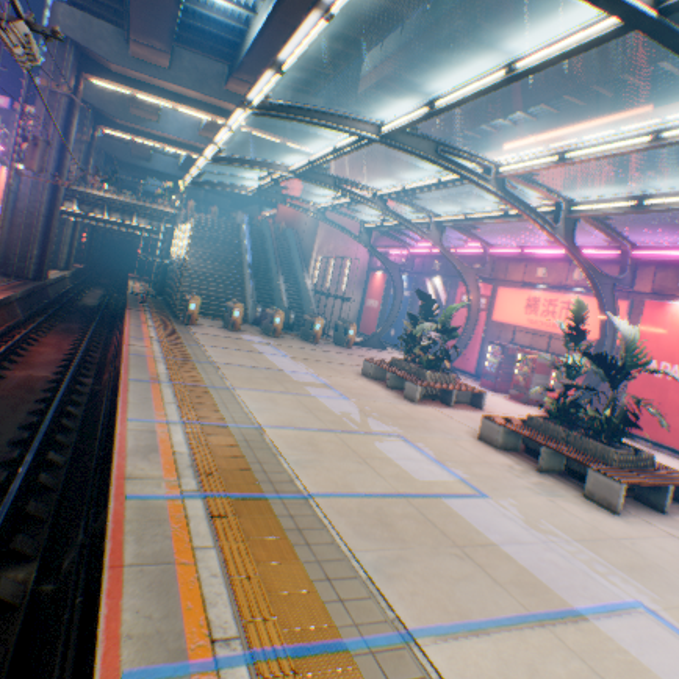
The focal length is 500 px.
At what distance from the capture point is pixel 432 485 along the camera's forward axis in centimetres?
854

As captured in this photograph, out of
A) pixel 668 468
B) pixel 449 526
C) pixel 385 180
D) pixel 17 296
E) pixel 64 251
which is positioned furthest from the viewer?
pixel 64 251

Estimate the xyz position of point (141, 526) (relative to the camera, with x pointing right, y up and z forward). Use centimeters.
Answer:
(-214, -202, 577)

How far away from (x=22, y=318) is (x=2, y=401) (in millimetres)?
11921

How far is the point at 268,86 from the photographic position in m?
9.24

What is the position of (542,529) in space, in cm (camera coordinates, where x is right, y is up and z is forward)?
(305, -282, 757)

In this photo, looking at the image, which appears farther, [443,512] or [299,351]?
[299,351]

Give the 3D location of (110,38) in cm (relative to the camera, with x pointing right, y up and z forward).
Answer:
(-1302, 1726, 2811)

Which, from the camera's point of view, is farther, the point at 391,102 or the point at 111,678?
the point at 391,102

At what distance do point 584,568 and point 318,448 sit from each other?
15.2ft

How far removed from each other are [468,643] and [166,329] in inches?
714

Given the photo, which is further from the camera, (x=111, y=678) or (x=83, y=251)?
(x=83, y=251)

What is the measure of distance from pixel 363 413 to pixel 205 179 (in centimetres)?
5993

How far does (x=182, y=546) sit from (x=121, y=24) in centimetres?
3281

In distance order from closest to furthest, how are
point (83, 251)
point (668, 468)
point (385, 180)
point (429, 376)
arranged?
point (668, 468) < point (429, 376) < point (385, 180) < point (83, 251)

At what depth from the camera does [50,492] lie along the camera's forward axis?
8.70m

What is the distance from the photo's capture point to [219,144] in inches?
575

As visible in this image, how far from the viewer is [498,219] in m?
17.3

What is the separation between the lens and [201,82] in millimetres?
30205

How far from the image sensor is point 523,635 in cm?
496

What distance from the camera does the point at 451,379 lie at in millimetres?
16429

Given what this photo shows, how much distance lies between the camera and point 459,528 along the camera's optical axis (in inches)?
279

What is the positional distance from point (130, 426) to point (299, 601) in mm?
5097
